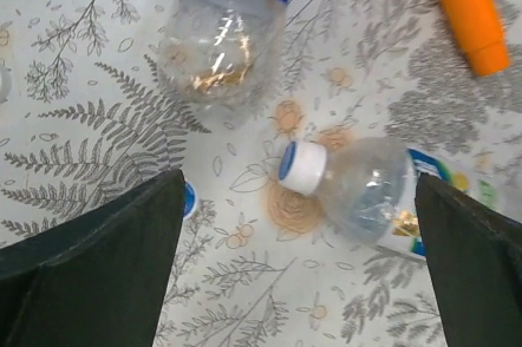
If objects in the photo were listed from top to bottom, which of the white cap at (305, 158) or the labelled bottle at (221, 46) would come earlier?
The labelled bottle
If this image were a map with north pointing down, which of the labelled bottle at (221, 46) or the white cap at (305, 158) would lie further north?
The white cap
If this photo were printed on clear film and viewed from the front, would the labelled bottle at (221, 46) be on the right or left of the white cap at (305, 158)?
Left
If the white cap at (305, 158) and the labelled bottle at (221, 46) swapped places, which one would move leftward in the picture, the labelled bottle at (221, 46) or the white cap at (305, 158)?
The white cap
